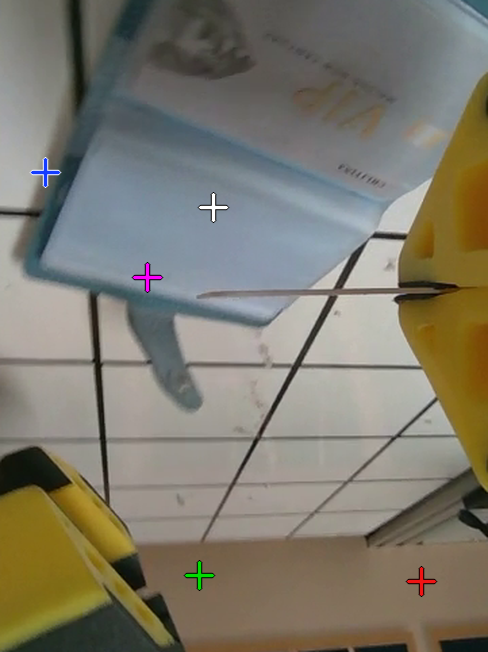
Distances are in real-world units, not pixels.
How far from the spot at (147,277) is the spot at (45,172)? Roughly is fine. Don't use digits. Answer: five centimetres
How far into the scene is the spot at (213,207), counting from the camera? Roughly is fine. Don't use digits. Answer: seventeen centimetres
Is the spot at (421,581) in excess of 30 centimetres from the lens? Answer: yes
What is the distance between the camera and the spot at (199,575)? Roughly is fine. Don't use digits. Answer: sixty-five centimetres
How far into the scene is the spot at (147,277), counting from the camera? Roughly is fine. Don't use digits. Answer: nineteen centimetres
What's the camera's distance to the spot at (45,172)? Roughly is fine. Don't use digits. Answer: sixteen centimetres
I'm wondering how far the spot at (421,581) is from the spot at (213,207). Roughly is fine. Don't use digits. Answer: sixty-nine centimetres
